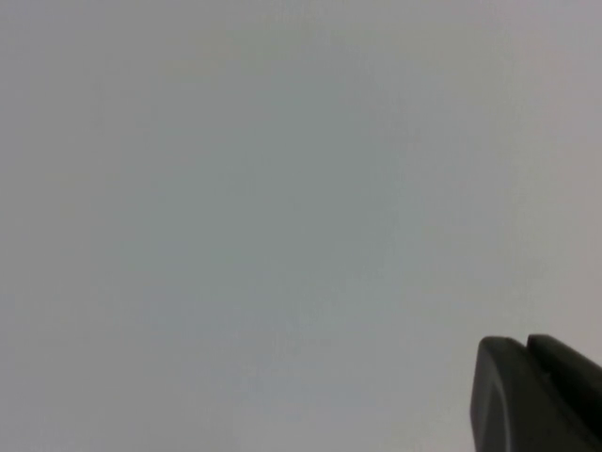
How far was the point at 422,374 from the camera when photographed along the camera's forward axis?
432 mm

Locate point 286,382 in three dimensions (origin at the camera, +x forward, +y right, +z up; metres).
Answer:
(0.441, -0.008, -0.116)

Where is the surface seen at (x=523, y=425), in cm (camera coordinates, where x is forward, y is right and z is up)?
(7.8, 3.1, -2.6)

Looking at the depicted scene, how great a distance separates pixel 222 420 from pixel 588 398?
0.393 meters

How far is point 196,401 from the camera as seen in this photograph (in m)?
0.448

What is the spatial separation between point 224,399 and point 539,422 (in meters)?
0.392

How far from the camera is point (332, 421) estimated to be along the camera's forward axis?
1.438 ft

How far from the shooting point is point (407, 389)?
0.433m

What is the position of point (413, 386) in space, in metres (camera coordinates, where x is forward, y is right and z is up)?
(0.433, 0.088, -0.116)

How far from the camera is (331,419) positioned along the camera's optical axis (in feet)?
1.442

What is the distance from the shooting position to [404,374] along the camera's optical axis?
43.3 centimetres

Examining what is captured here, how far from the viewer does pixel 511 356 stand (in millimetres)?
99

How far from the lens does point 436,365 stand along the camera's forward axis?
1.413 feet

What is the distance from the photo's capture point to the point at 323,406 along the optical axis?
439mm
